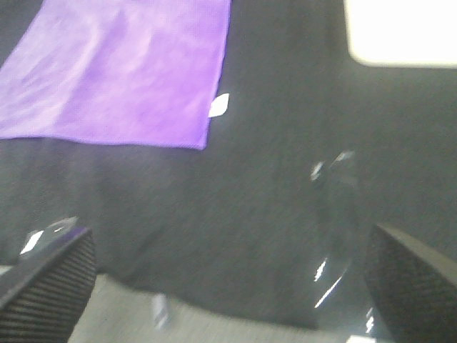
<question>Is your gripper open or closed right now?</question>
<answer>My gripper is open.</answer>
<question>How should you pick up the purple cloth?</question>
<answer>Pinch a fold and lift gently.</answer>
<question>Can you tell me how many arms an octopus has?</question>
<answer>An octopus has eight arms.</answer>
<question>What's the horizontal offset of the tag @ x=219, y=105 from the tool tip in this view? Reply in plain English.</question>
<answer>Roughly 0.2 inches left for the tag @ x=219, y=105.</answer>
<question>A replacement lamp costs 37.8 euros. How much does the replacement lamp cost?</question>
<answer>The replacement lamp costs 37.8 euros.</answer>
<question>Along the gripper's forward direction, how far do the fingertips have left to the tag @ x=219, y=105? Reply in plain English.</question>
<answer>Still 13.3 inches.</answer>
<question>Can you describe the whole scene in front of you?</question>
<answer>I see a dark surface with a purple cloth lying on it, with a small white tag at the cloth's edge. A clear, shiny object is on the right, and part of a white object with a rounded corner shows at the top right. The dark, blurry tips of my gripper are at the lower left and right.</answer>
